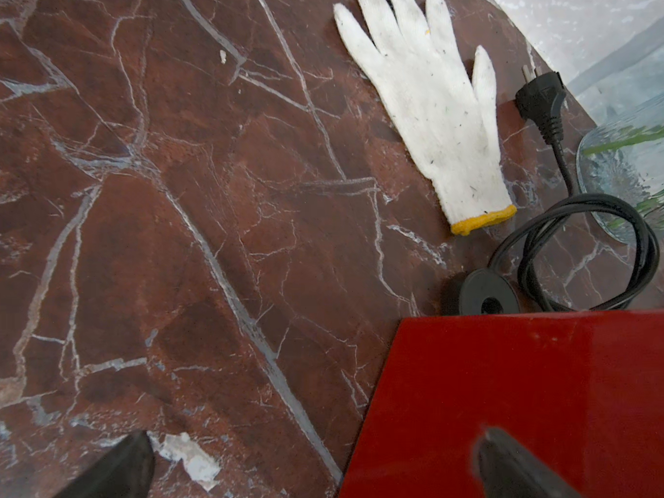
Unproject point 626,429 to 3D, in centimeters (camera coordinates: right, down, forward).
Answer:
(9.4, 5.4, 10.8)

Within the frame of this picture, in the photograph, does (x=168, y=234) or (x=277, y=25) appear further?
(x=277, y=25)

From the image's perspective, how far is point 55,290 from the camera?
5.58 inches

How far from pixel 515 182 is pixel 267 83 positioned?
0.232m

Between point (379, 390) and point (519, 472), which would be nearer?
point (519, 472)

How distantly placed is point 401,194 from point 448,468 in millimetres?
164

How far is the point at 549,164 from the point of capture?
0.338 m

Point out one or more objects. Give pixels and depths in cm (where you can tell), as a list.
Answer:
- white work glove [430,108]: 26.4 cm
- coiled black power cord [582,254]

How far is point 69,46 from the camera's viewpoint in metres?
0.169

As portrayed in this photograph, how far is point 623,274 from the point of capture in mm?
351

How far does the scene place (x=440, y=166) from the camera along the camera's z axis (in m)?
0.257

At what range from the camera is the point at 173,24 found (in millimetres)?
198

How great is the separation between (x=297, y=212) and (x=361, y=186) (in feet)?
0.175

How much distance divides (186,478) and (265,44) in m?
0.244

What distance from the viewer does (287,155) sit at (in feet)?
0.693

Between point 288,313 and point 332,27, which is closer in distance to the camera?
point 288,313

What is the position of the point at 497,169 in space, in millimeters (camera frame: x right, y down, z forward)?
(138, -62, 285)

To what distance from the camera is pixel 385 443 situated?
0.563ft
